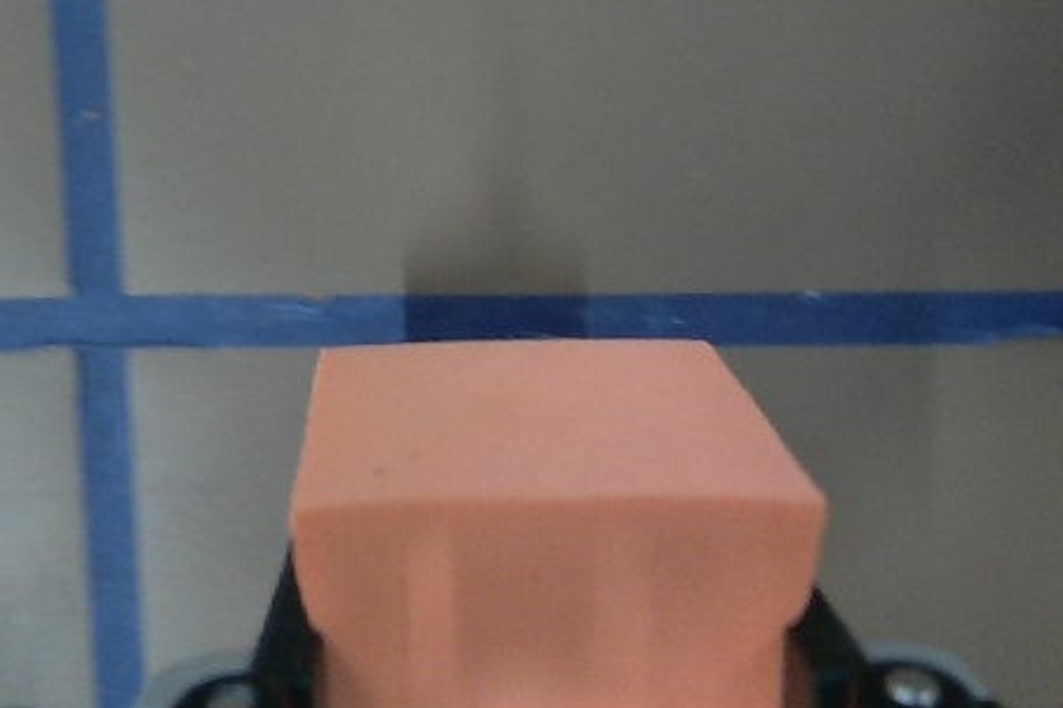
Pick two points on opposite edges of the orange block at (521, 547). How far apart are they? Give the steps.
Real span ≈ 6.0 cm
Opposite edges: (294, 547), (817, 547)
Span in the image = 817 − 294 = 523 px
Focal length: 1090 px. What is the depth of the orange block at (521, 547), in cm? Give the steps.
Distance = focal length × real span / span in the image = 1090 × 6.0 / 523 = 12.5 cm
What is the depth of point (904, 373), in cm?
19.8
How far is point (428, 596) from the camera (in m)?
0.122
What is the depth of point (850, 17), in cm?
19.0
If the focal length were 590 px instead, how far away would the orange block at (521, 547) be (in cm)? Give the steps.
Distance = focal length × real span / span in the image = 590 × 6.0 / 523 = 6.8 cm
